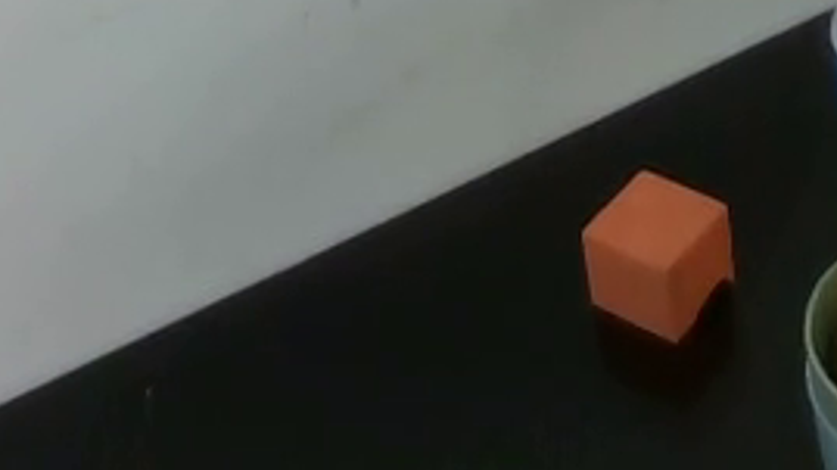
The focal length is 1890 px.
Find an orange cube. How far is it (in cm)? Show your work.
Pixel: (658, 253)
Opposite edges: (625, 325), (690, 187)
Span in pixels = √((690 − 625)² + (325 − 187)²) = 153 px
Real span ≈ 5.4 cm
Distance = focal length × real span / span in pixels = 1890 × 5.4 / 153 = 66.7 cm
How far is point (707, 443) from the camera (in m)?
0.624
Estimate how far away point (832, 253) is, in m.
0.684
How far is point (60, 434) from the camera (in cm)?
67.5
